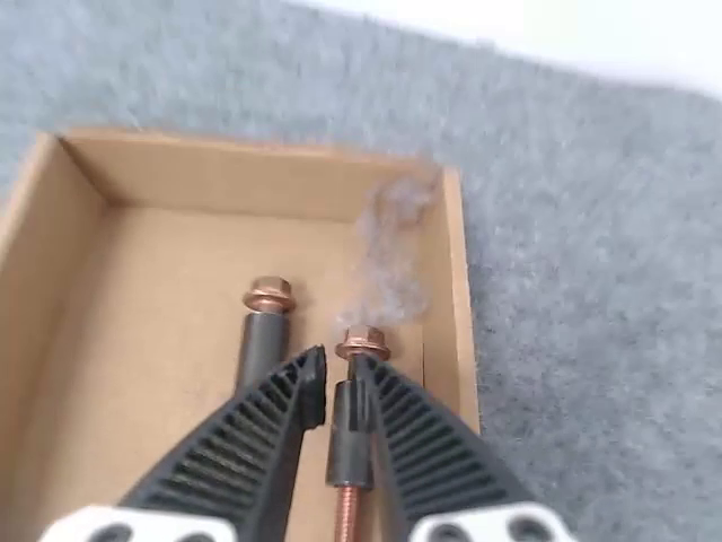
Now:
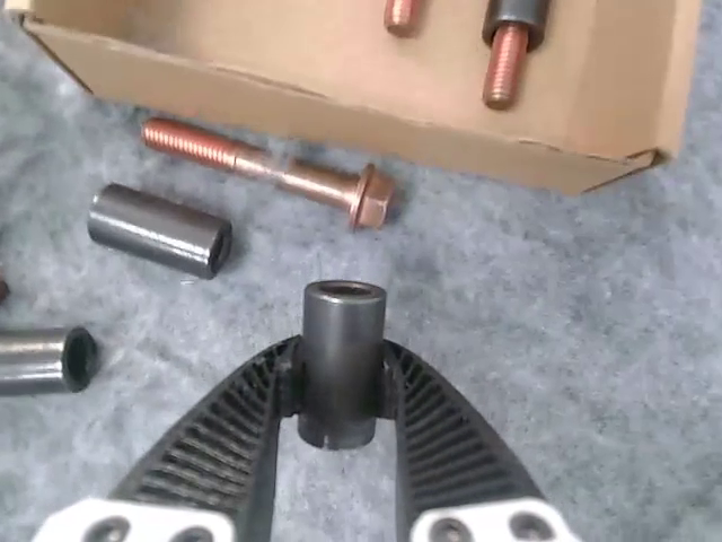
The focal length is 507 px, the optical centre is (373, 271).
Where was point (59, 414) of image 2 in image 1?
out of view
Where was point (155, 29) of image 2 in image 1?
[14, 504]
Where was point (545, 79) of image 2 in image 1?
hidden
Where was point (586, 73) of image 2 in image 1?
hidden
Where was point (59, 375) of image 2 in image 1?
out of view
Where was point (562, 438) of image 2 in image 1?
out of view
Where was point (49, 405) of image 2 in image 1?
out of view
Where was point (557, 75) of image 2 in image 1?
hidden
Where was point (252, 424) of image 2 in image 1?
on the gripper
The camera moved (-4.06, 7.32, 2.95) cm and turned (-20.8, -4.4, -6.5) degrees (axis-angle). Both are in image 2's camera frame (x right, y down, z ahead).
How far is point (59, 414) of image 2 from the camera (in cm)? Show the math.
Match in image 1: out of view, so can't triangulate
Estimated depth ≈ 14.3 cm
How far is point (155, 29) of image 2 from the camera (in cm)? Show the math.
Match in image 1: (14, 504)
Lens distortion: small
Without the rotation = (14, 504) rotated by (20.8, 4.4, 6.5) degrees = (82, 266)
Disparity in y = 266 - 29 = 237 px
Pixels from centre = 266 - 271 = -5 px
Depth = (focal length · move down - pixels from centre · move ahead) / disparity = (507 · 7.32 - (-5) · 2.95) / 237 = (3711.24 - (-14.75)) / 237 = 3725.99 / 237 = 15.7 cm
